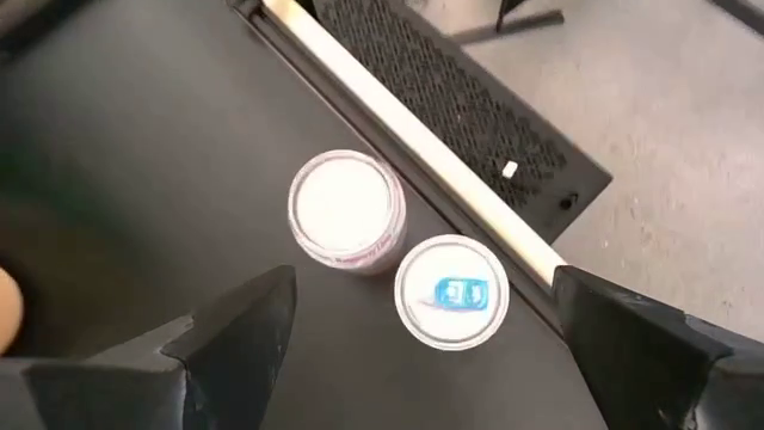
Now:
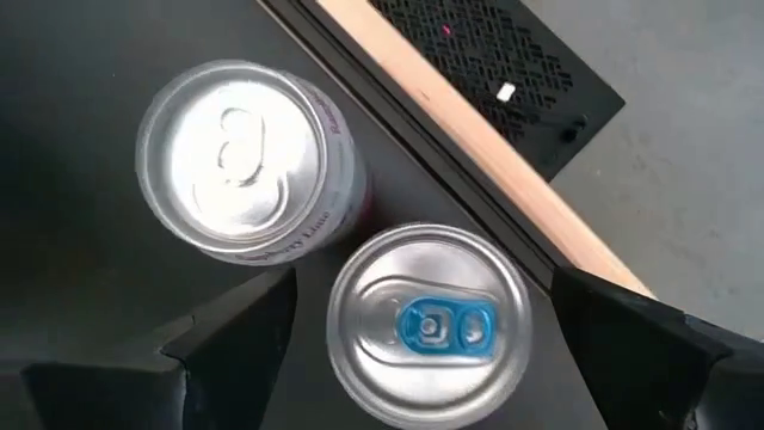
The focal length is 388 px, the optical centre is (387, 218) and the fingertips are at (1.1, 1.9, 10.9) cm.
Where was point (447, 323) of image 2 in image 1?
[461, 291]
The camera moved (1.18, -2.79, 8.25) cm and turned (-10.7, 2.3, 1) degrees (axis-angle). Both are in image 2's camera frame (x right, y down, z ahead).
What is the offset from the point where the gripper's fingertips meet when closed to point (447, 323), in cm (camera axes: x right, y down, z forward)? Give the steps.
Same point in image 1: (461, 291)
Lens distortion: small
Corrected for the turn = (461, 291) rotated by (10.7, -2.3, -1) degrees = (444, 216)
Disparity in y = 216 - 323 = -107 px
Pixels from centre = 216 - 218 = -2 px
Depth = (focal length × move down - pixels from centre × move ahead) / disparity = (388 × (-2.79) - (-2) × 8.25) / (-107) = (-1082.52 - (-16.5)) / (-107) = -1066.02 / (-107) = 10.0 cm
Right of the camera = (x - centre x) × depth / focal length = (447 - 387) × 10.0 / 388 = 1.5 cm
Down from the camera = (y - centre y) × depth / focal length = (323 - 218) × 10.0 / 388 = 2.7 cm
From the fingertips = (right, down, depth) - fingertips = (1.5, 2.7, 10.0) - (1.1, 1.9, 10.9) = (0.4, 0.8, -0.9) cm
Is that point where the fingertips would close? yes
